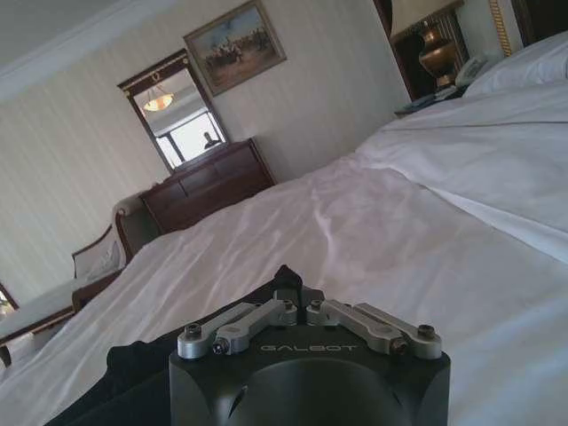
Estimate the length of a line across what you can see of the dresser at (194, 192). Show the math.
Physical size ~ 113.3 cm
Opposite edges: (151, 214), (261, 158)
Size in the image = sqrt((261 - 151)**2 + (214 - 158)**2) = 123 px
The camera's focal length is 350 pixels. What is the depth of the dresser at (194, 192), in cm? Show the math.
Depth = focal length * physical size / size in the image = 350 * 113.3 / 123 = 322.4 cm
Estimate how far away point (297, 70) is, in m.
3.352
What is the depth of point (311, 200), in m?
1.127
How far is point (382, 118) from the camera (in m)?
3.464
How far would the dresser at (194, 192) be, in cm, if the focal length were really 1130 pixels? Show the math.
Depth = focal length * physical size / size in the image = 1130 * 113.3 / 123 = 1040.9 cm
